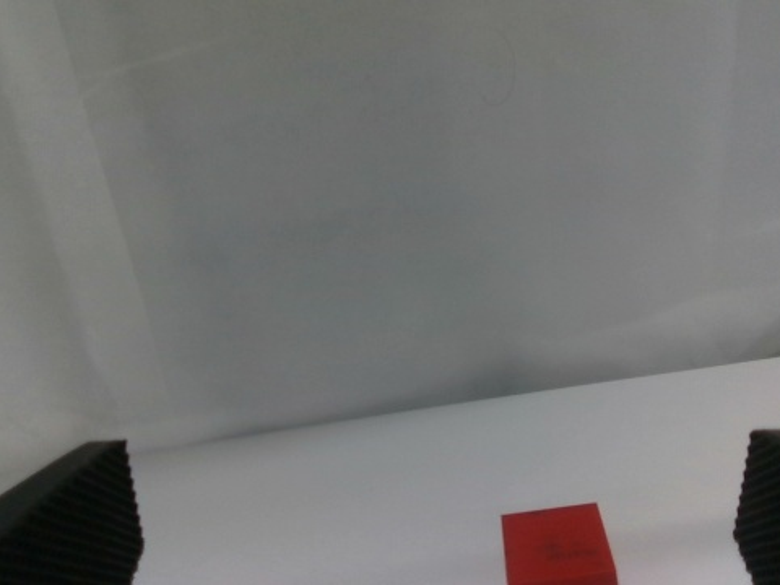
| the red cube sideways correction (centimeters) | 6 to the right |
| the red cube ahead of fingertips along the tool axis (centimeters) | 19 |
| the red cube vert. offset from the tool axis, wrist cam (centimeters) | 17 down |
